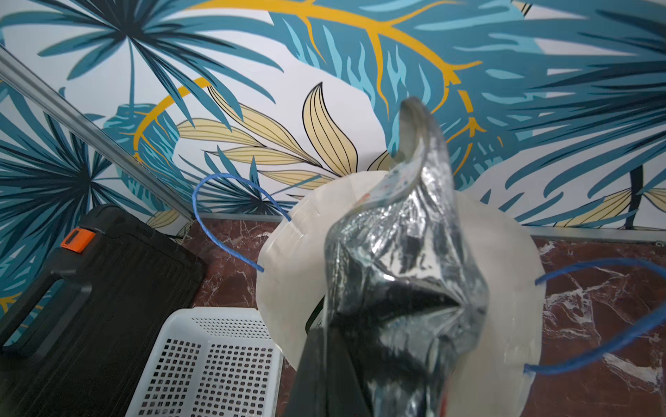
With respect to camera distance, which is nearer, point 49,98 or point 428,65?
point 428,65

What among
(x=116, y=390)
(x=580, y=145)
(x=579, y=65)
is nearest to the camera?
(x=579, y=65)

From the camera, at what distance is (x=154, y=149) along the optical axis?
0.574 meters

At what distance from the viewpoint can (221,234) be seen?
0.704m

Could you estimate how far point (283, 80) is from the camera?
14.57 inches

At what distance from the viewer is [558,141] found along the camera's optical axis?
367 millimetres

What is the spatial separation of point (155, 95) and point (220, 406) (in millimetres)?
572

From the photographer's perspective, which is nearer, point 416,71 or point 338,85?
point 416,71

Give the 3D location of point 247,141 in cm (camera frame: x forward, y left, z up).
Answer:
(49.2, 17.9, 13.1)

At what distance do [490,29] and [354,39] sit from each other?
158 millimetres

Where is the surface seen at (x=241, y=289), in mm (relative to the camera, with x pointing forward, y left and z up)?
(590, 231, -189)

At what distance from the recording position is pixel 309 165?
511 mm

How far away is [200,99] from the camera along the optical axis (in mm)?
428

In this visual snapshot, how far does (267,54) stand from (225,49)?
68 millimetres

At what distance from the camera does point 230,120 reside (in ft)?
1.490

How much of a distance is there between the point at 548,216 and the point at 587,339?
20.8 centimetres

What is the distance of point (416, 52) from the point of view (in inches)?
12.11

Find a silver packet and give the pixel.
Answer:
[404,276]
